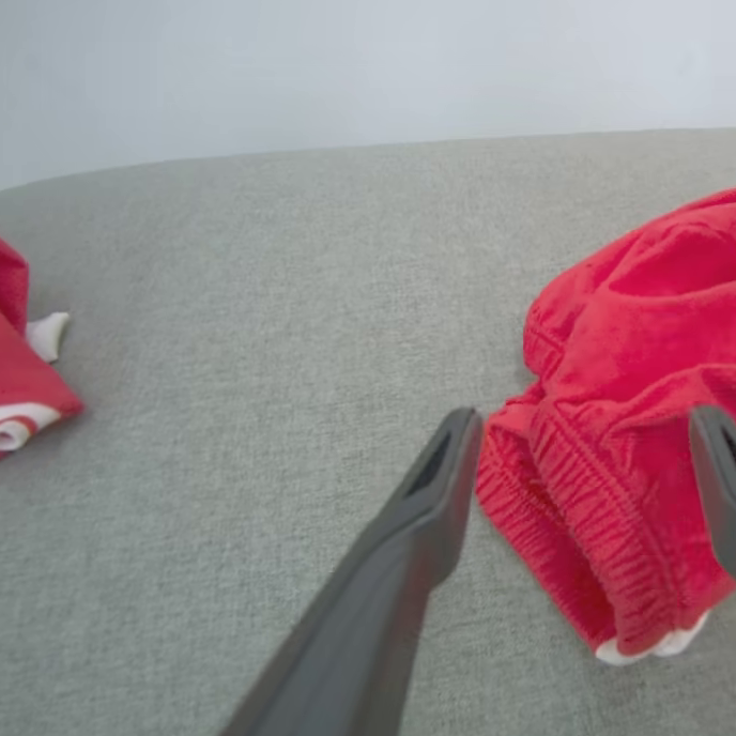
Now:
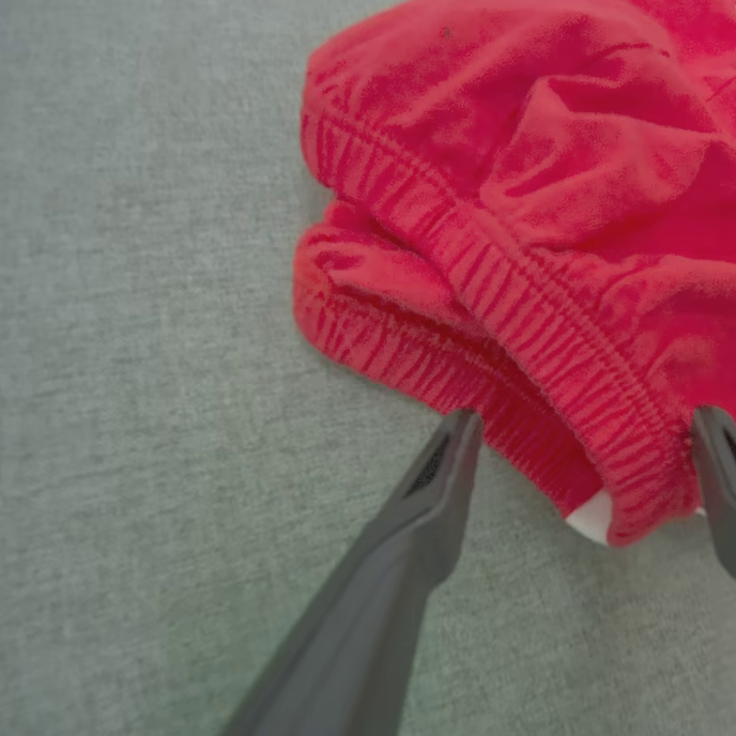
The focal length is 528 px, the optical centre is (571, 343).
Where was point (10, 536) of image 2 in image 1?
[427, 666]
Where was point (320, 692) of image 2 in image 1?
on the gripper
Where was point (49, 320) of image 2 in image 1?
hidden
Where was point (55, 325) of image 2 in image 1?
hidden
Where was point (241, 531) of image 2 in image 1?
[572, 674]
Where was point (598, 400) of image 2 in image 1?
moved
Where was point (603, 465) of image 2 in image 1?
moved
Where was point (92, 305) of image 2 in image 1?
hidden
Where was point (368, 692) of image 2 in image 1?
on the gripper
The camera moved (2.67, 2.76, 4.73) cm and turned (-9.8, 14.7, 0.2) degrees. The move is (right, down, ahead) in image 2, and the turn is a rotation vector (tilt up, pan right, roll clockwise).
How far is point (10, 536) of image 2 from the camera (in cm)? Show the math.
In image 1: (427, 666)
Lens distortion: too large to triangulate
Depth by eye ≈ 8.7 cm
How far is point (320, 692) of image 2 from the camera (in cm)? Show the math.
In image 1: it moves with the camera, so can't triangulate
Depth by eye ≈ 5.5 cm
